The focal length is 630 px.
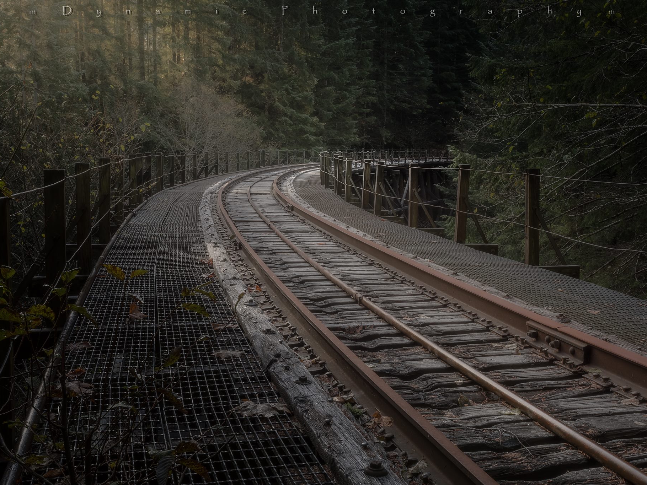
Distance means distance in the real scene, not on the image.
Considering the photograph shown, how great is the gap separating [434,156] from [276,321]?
185 ft

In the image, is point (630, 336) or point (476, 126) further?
point (476, 126)

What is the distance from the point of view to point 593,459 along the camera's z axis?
3.32m

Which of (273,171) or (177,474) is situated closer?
(177,474)

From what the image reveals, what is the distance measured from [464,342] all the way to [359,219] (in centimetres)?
787

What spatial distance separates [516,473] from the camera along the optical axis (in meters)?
3.23

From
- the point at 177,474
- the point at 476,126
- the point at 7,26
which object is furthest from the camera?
the point at 7,26

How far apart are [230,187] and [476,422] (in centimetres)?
1827

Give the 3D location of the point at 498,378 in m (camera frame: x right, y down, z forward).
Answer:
(1.26, 0.98, 4.50)

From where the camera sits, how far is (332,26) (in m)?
57.1

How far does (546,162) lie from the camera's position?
12028 mm

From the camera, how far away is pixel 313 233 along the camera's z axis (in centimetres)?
1173

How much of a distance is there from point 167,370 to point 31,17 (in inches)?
1068

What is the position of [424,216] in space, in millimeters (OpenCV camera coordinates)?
(7397, -1873, 45771)

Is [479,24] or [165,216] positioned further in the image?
[479,24]

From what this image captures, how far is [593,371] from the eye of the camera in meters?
4.51

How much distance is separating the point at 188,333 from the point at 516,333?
2799mm

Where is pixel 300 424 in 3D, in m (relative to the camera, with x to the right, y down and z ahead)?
(-0.13, 1.02, 3.52)

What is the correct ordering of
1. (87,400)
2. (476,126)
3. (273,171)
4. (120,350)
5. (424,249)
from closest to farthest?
(87,400), (120,350), (424,249), (476,126), (273,171)

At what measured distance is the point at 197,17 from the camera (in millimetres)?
42694

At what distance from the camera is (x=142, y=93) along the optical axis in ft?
113

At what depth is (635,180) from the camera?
10108 millimetres

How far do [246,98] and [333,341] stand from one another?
1773 inches
